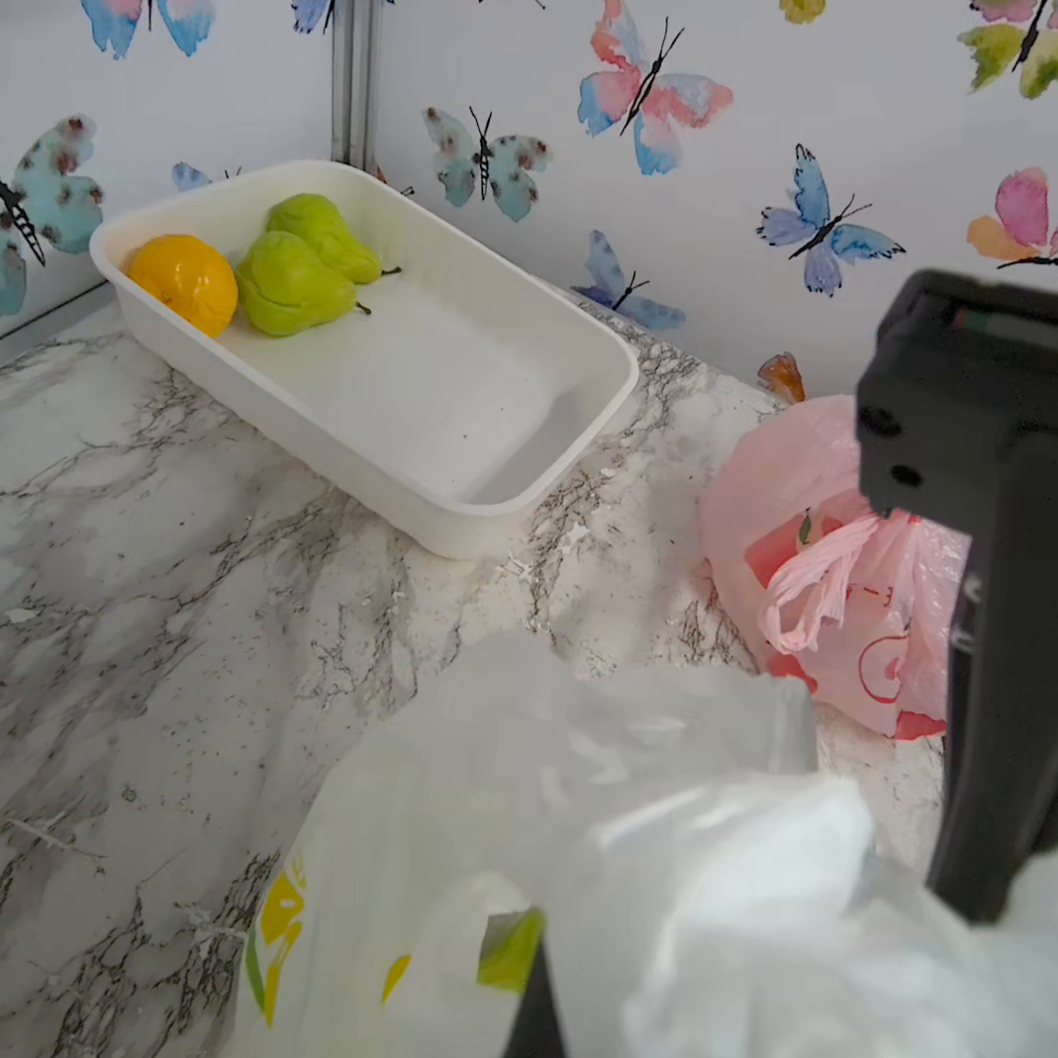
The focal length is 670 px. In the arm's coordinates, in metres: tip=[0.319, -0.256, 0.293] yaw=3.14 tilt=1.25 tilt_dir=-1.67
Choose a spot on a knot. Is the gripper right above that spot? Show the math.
Knot: at (845, 563)
Spot straight below the gripper: below the image
Error right in the image ~ 0.216 m
Error up in the image ~ 0.231 m
Image right, in the arm's axes = (cos(yaw), sin(yaw)) = (cos(3.14), sin(3.14)) = (-1.000, 0.002)
Image up, in the arm's axes = (-sin(yaw), cos(yaw)) = (-0.002, -1.000)
Move = error right * image right + error up * image up = 0.216 * (-1.000, 0.002) + 0.231 * (-0.002, -1.000) = (-0.216, -0.231) m
Goal = tip + move = (0.319, -0.256) + (-0.216, -0.231) = (0.103, -0.487) m
Length of the move = sqrt((-0.216)**2 + (-0.231)**2) = 0.316 m
Lined up (within 0.02 m)? 0.316 >= 0.02, so no
